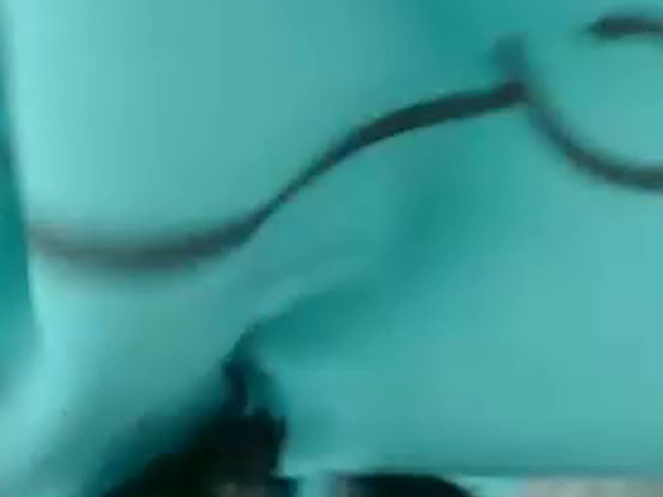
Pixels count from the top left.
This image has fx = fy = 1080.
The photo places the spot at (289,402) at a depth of 5.1 inches.
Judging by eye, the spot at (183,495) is 4.6 inches from the camera.
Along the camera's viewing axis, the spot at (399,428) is 5.1 inches out.
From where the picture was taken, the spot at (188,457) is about 4.9 inches away.
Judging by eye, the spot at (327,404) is 5.1 inches from the camera.
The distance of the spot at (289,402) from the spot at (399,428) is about 0.5 inches.
